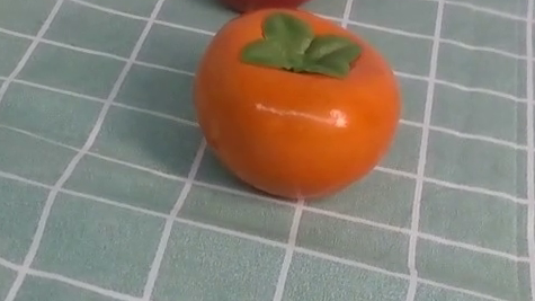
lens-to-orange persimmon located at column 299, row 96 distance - 40 cm.
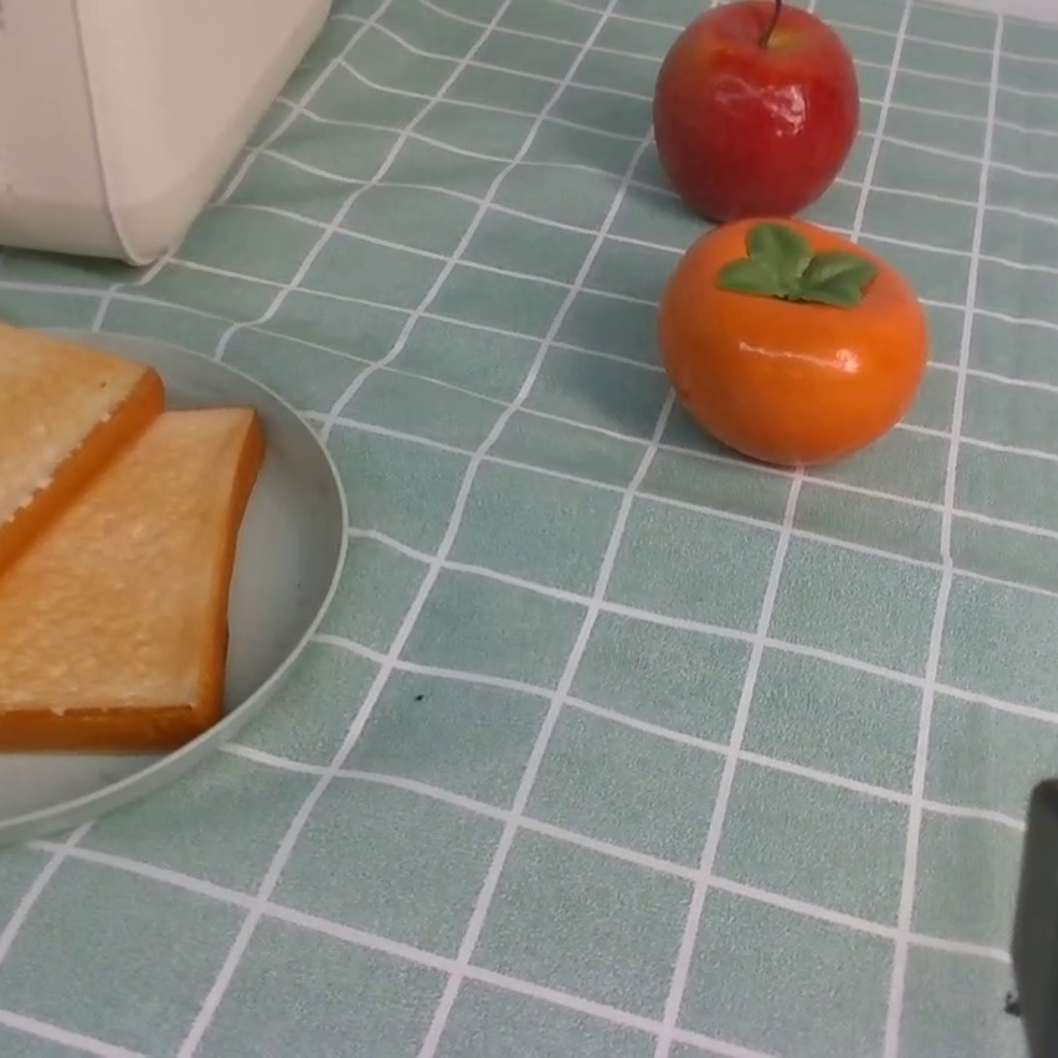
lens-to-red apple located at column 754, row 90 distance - 49 cm.
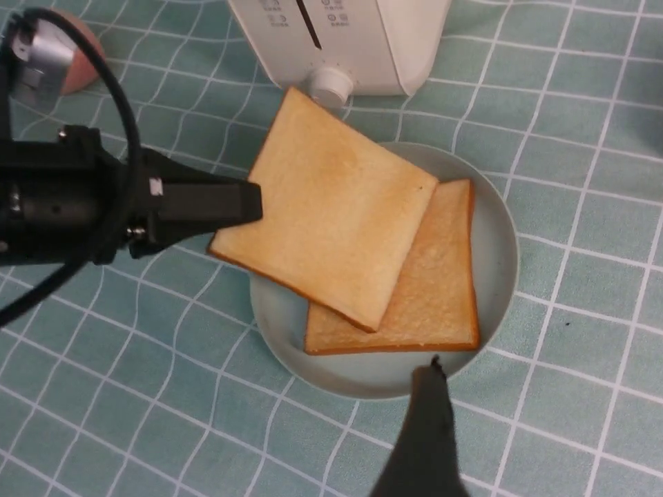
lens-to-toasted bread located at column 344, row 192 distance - 43 cm.
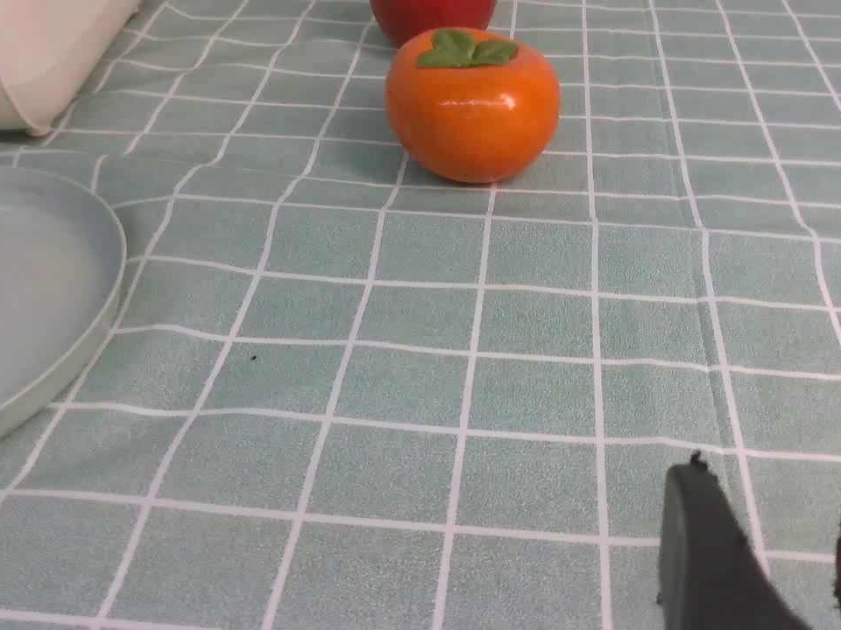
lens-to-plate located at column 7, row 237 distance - 36 cm.
